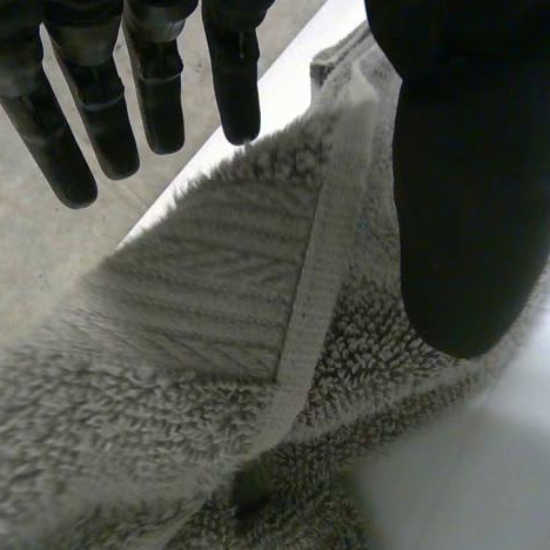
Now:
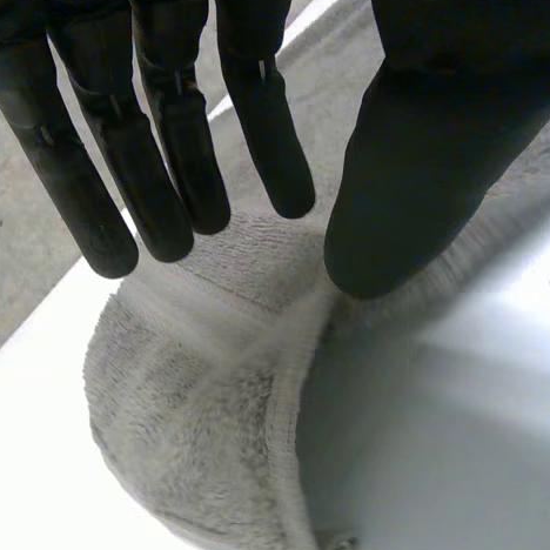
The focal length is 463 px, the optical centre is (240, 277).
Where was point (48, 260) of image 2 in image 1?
[26, 319]
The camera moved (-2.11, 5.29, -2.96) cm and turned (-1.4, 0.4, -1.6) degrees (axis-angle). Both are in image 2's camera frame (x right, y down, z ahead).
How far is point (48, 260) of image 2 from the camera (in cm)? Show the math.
Match in image 1: (26, 319)
Lens distortion: small
Corrected for the turn = (26, 319) rotated by (1.4, -0.4, 1.6) degrees = (22, 302)
Parallax in y = 302 - 260 = 42 px
Pixels from centre = 302 - 277 = 25 px
Depth = (focal length * move down - pixels from centre * move ahead) / parallax = (463 * 5.29 - 25 * (-2.96)) / 42 = (2449.27 - (-74)) / 42 = 2523.27 / 42 = 60.1 cm
